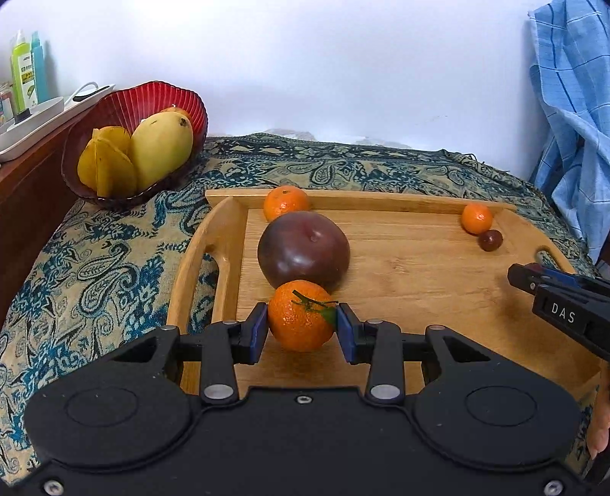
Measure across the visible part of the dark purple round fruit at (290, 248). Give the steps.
Real size ≈ 6.5 cm
Edges: (258, 246), (349, 254)
Size in pixels = √((349 - 258)² + (254 - 246)²) = 91 px
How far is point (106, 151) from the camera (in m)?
0.23
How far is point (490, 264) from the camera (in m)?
0.24
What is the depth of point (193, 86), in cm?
46.0
